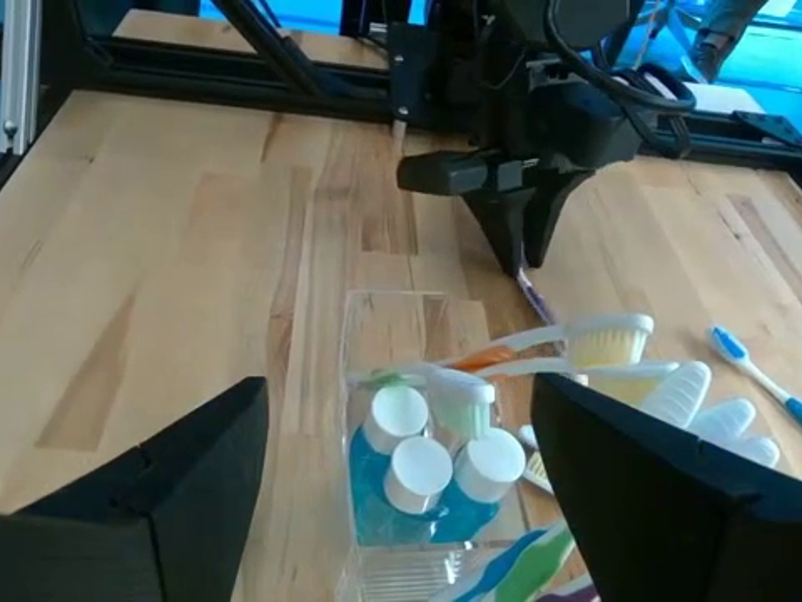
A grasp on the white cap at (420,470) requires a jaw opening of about 0.021 metres.
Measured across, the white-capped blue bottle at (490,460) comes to 0.020 metres.
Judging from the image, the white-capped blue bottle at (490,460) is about 0.051 metres long.
